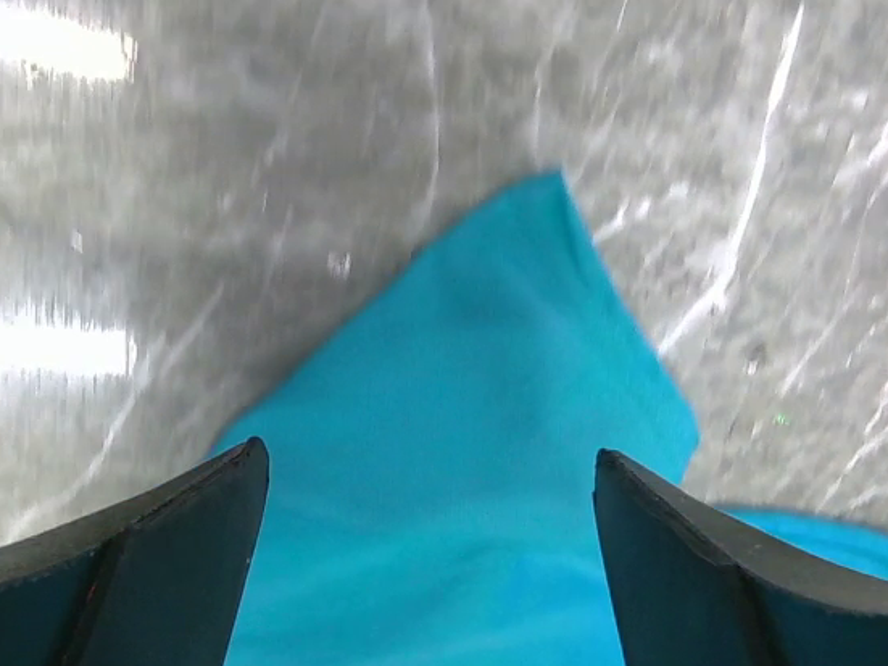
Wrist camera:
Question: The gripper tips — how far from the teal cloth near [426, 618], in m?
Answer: roughly 0.123 meters

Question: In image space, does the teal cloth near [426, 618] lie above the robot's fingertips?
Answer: no

